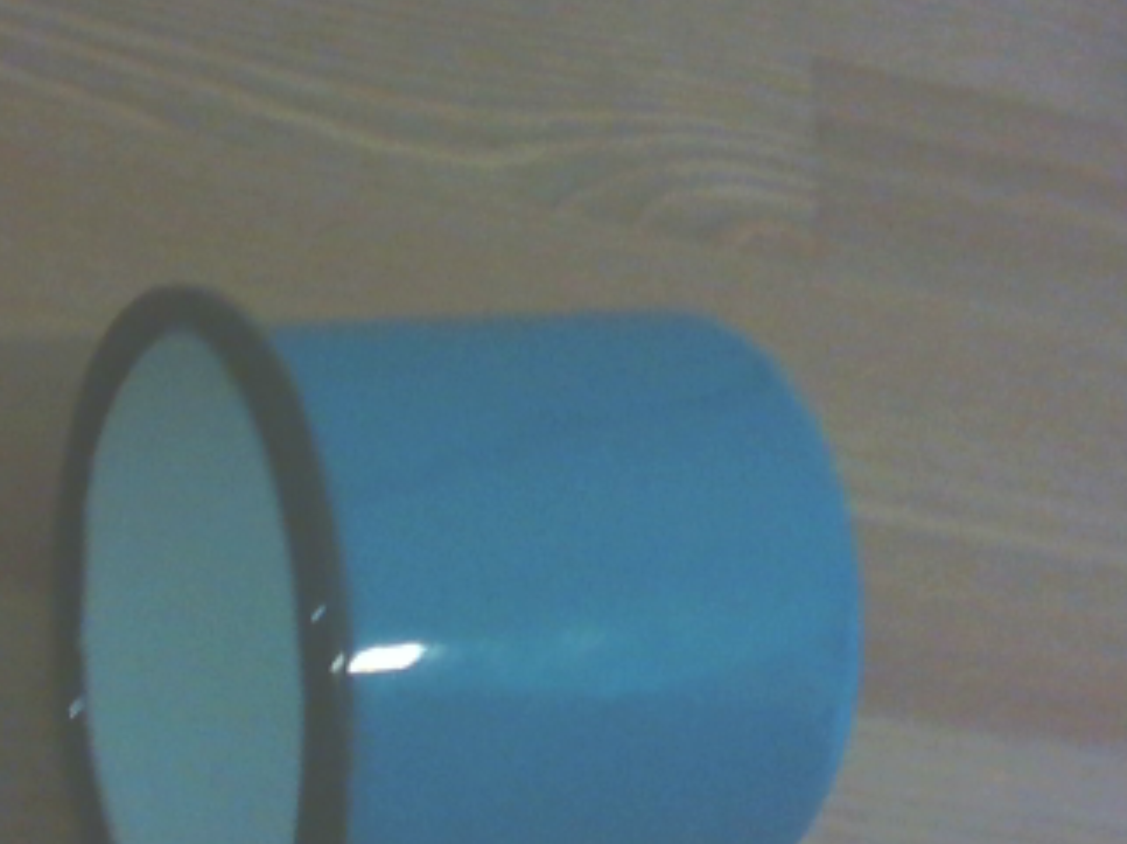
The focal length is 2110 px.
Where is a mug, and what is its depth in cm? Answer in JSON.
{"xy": [460, 628], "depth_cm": 23.2}
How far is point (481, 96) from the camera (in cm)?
36.5
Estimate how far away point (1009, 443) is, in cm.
37.3
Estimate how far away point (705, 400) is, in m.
0.256
